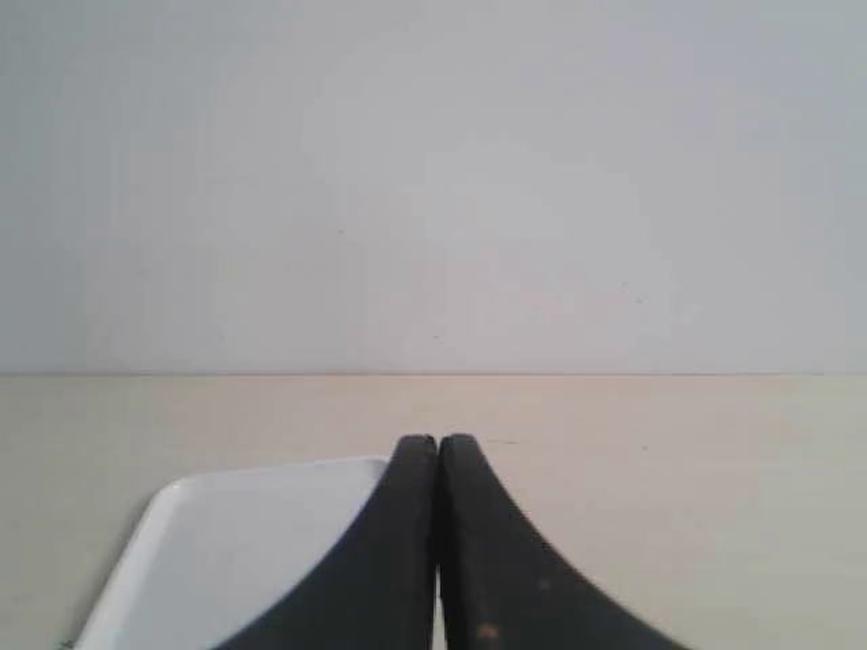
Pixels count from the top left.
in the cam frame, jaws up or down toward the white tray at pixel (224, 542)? Down.
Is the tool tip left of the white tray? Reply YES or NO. NO.
